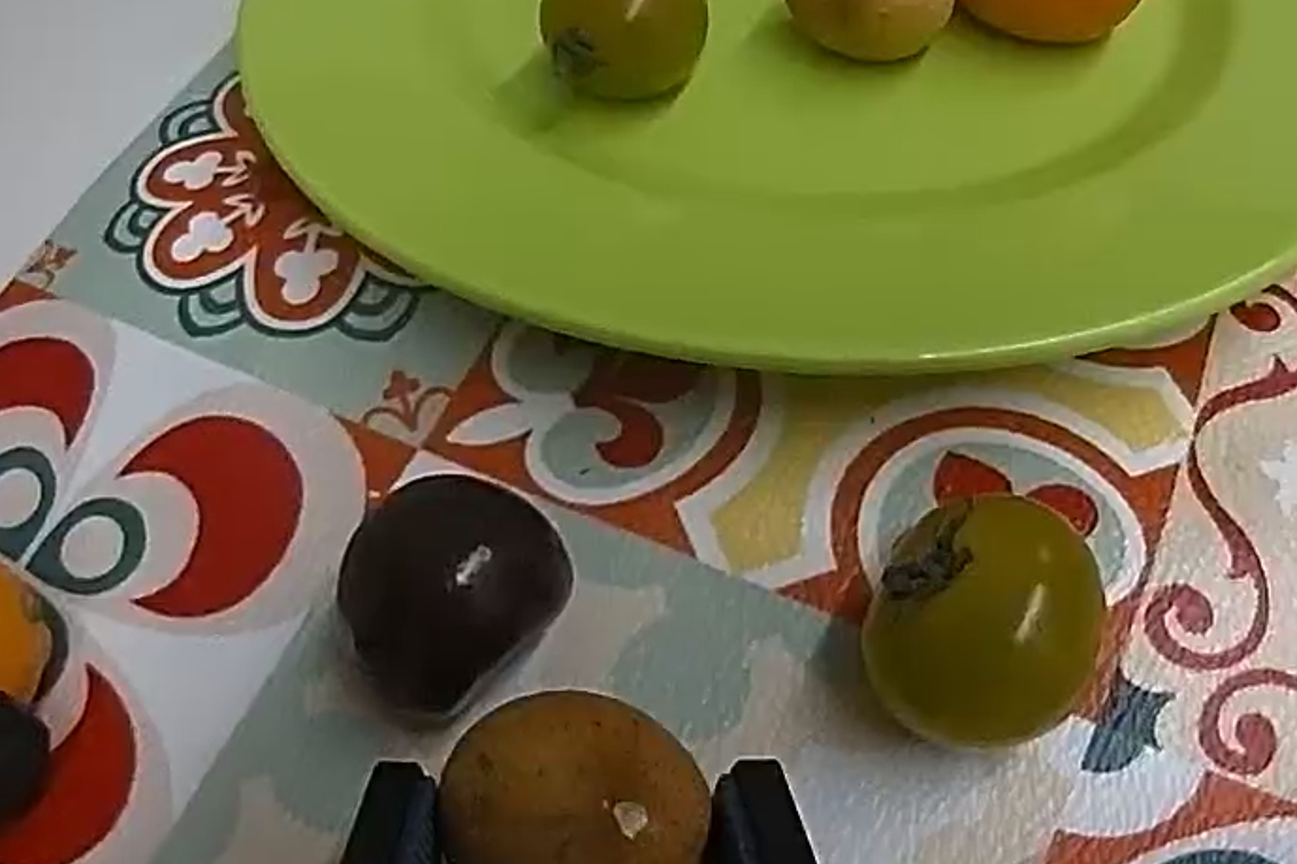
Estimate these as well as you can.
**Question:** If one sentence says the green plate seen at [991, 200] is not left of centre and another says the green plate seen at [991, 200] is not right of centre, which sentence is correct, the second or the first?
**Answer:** The first

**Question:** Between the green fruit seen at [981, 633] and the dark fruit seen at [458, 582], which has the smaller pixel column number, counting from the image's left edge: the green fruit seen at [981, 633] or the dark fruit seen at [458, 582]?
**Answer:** The dark fruit

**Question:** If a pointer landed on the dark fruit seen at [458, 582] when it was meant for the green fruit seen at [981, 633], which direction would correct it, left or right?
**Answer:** Right

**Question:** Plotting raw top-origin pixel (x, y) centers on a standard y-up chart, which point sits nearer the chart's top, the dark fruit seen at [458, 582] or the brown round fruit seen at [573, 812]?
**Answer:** The brown round fruit

